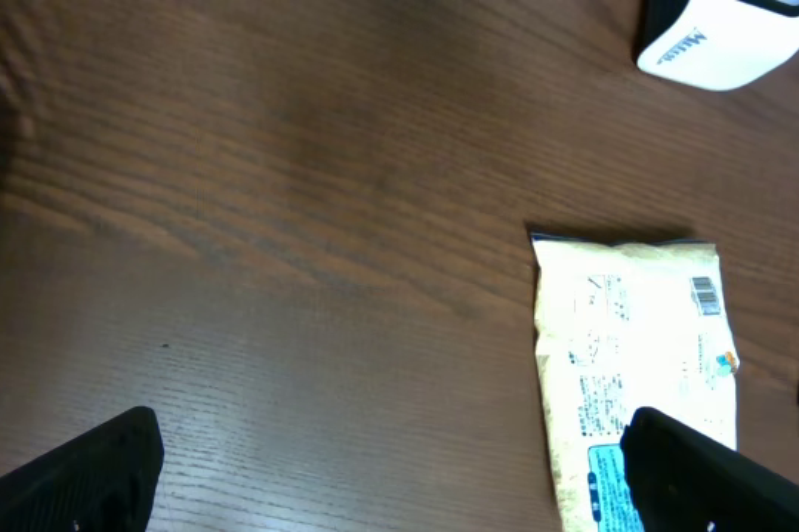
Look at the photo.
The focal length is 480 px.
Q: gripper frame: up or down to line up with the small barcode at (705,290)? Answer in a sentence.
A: In gripper coordinates, the vertical direction toward the small barcode at (705,290) is down.
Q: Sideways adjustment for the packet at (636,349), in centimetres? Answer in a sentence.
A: Lining my fingers up with the packet at (636,349) takes a sideways move of 16 centimetres right.
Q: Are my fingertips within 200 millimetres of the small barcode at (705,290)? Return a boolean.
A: False
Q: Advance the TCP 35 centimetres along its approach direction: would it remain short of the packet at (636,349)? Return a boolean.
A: False
